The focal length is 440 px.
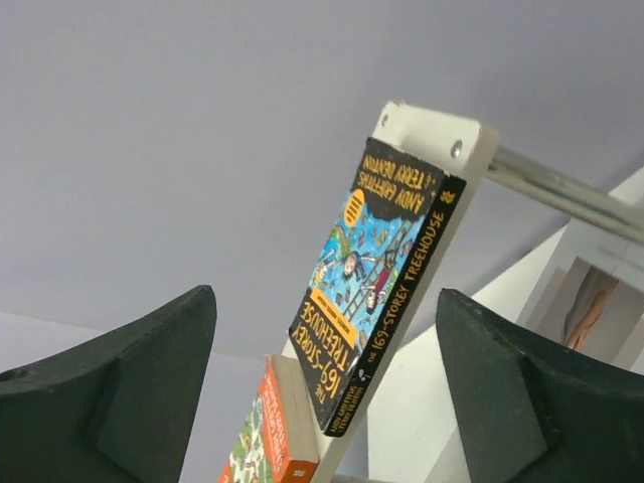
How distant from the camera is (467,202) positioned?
0.27 metres

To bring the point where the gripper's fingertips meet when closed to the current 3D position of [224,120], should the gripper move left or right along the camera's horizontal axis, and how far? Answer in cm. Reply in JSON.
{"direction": "left", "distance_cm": 12.1}

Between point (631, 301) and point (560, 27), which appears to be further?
point (560, 27)

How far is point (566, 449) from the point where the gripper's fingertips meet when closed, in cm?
9.2

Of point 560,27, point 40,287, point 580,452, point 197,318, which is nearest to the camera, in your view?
point 580,452

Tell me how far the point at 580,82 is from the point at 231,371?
0.86 m

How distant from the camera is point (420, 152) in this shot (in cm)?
33.6

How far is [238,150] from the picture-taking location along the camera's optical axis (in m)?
0.57

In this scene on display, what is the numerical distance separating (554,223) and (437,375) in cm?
34.5

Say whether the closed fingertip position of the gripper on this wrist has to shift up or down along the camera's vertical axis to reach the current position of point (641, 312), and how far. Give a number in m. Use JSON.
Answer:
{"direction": "down", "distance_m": 0.045}

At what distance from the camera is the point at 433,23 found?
43.1cm

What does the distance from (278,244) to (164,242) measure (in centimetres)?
18.9

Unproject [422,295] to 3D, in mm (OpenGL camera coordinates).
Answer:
(67, -36, -289)

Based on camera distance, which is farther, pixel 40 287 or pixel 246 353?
pixel 246 353

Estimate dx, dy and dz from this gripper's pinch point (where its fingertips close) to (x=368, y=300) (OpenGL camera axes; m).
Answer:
(0.031, -0.022, -0.150)

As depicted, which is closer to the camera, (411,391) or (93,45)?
(93,45)

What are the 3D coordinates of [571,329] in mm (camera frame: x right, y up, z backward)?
(255, -90, -437)

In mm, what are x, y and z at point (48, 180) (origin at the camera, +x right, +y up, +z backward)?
(-391, 87, -631)

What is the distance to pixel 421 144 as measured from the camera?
1.106 ft

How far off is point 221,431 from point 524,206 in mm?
726

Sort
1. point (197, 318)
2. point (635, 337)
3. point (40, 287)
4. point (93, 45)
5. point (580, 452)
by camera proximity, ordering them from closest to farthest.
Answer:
point (580, 452) → point (197, 318) → point (635, 337) → point (93, 45) → point (40, 287)

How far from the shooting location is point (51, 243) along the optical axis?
73.2 centimetres

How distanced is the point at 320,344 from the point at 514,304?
0.44 metres

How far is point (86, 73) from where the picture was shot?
507 mm

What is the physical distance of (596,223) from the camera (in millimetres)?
318

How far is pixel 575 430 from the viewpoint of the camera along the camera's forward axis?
0.06 metres

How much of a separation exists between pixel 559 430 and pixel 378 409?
0.96m
